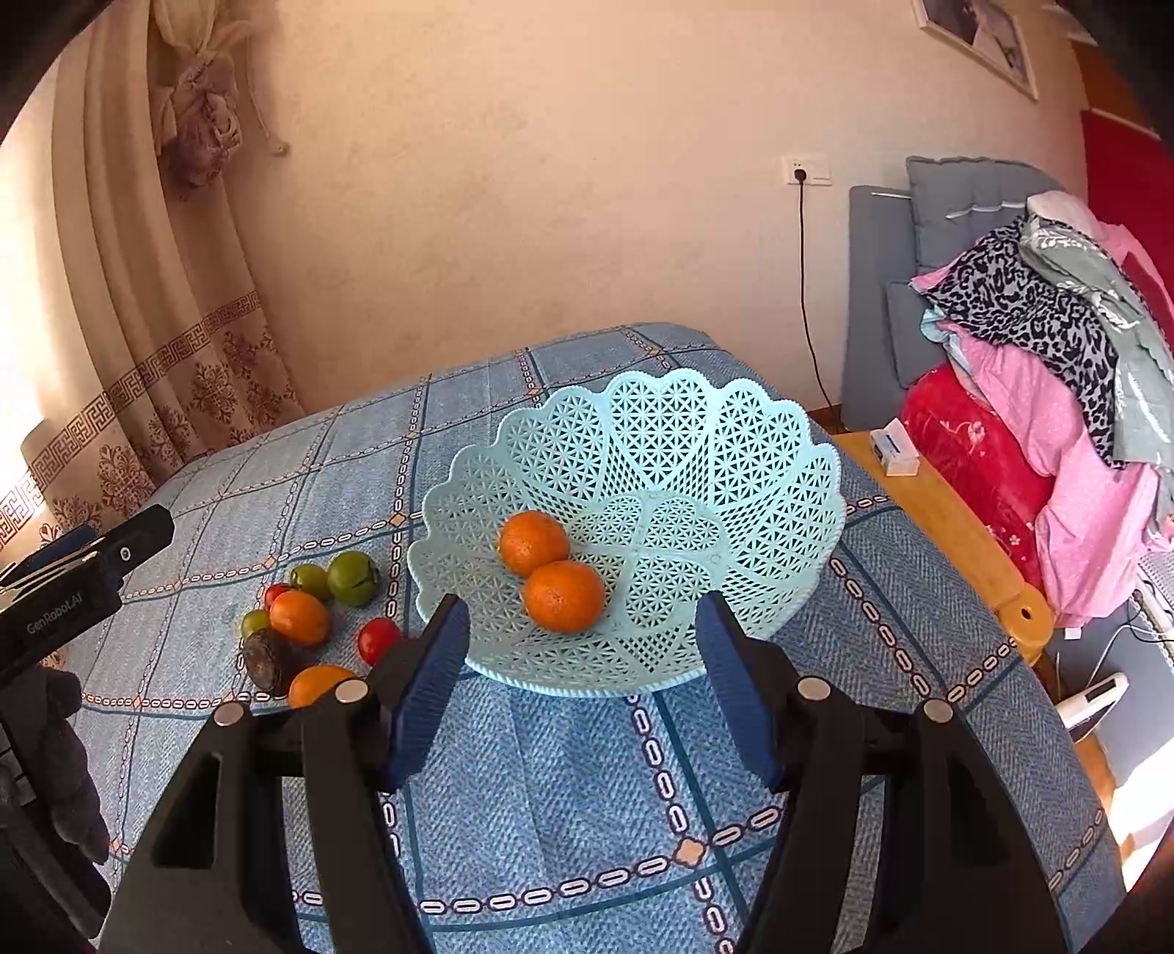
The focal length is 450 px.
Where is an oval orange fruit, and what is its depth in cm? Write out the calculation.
Location: (564, 594)
Opposite edges: (522, 596), (606, 596)
Size in the image = 606 - 522 = 84 px
Actual size ≈ 4.0 cm
Depth = focal length · actual size / size in the image = 450 · 4.0 / 84 = 21.4 cm
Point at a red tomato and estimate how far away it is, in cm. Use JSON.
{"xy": [381, 634], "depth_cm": 21.5}
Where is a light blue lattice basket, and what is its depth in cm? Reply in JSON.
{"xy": [687, 488], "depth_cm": 27.8}
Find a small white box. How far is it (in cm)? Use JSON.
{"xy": [894, 448], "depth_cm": 86.9}
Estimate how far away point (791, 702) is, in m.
0.07
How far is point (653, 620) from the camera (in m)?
0.21
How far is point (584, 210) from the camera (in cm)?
97.9
